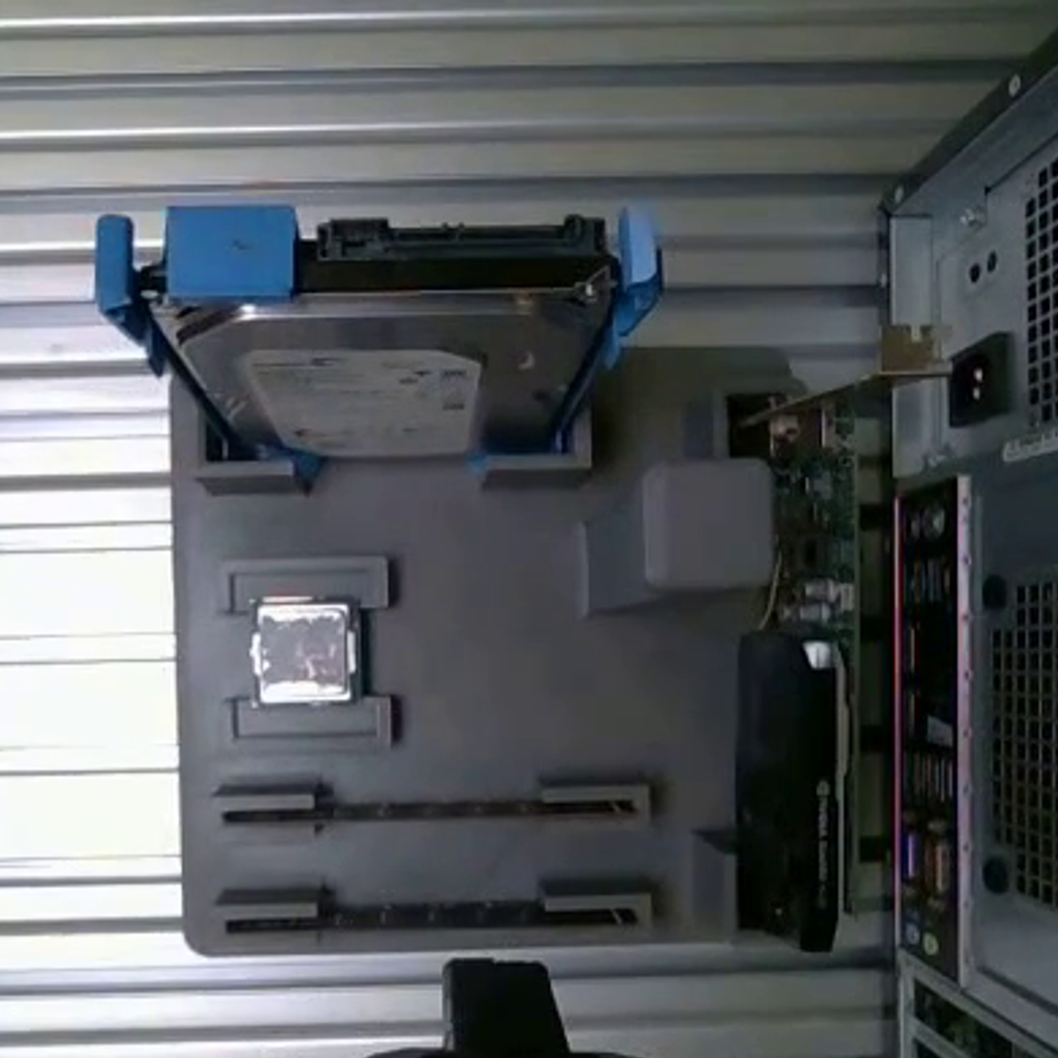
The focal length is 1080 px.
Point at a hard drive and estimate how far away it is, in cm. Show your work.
Position in the image: (375, 337)
Endpoints: (133, 337), (618, 345)
Size in the image = √((618 - 133)² + (345 - 337)²) = 485 px
Real size ≈ 11.3 cm
Depth = focal length · real size / size in the image = 1080 · 11.3 / 485 = 25.2 cm
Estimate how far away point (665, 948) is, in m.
0.380
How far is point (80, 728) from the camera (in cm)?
37.7
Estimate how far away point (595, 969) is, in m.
0.380
